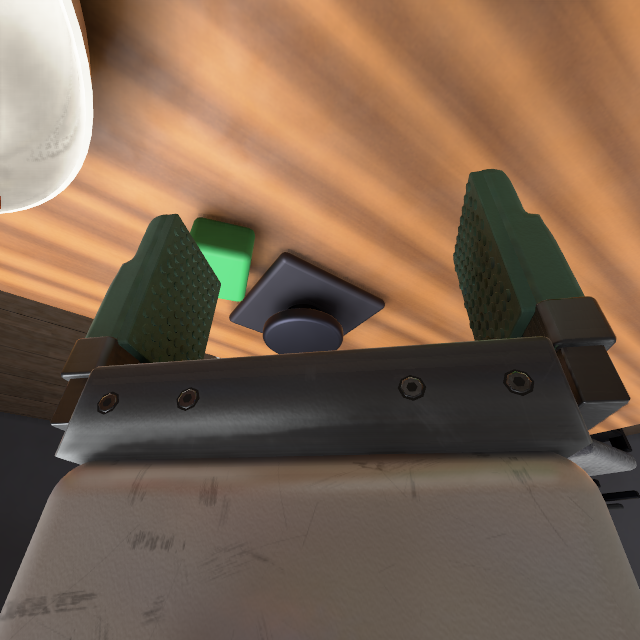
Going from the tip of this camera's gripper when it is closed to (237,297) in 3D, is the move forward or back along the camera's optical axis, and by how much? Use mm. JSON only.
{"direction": "forward", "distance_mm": 121}

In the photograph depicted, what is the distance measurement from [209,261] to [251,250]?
0.027 m

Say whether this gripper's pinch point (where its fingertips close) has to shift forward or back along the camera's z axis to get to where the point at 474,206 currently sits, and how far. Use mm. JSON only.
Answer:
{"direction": "back", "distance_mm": 27}

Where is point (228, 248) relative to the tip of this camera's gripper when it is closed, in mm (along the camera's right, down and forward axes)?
(-58, -14, 89)

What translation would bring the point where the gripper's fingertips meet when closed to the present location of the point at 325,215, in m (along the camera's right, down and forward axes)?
(0.002, -0.037, 0.098)

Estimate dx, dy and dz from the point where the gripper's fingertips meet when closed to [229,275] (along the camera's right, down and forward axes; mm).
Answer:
(-61, 1, 102)

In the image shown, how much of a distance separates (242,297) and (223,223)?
0.173 feet

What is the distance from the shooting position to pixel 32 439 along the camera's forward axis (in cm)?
276.6

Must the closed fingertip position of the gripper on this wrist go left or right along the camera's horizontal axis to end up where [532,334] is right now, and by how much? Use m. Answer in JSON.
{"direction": "right", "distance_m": 0.046}

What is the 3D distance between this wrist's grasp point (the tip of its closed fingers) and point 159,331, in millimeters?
64

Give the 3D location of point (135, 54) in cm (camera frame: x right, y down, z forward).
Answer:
(-8.2, -11.8, 15.6)

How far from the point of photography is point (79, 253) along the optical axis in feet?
0.847

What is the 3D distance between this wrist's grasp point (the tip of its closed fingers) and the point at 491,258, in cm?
5.9

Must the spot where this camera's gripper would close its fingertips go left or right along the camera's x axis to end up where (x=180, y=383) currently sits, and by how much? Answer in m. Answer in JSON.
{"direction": "left", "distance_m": 0.030}

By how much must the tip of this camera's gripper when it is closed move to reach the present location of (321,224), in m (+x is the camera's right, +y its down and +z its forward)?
(0.000, -0.033, 0.104)

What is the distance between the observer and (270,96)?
0.169 meters

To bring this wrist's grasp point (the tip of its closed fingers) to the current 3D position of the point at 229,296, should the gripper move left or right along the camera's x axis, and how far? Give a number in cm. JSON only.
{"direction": "left", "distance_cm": 6.5}

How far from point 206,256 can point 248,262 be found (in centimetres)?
2.6

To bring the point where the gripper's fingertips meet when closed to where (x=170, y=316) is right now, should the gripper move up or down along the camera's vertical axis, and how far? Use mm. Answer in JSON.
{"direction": "down", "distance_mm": 29}

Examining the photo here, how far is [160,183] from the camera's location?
0.685 ft
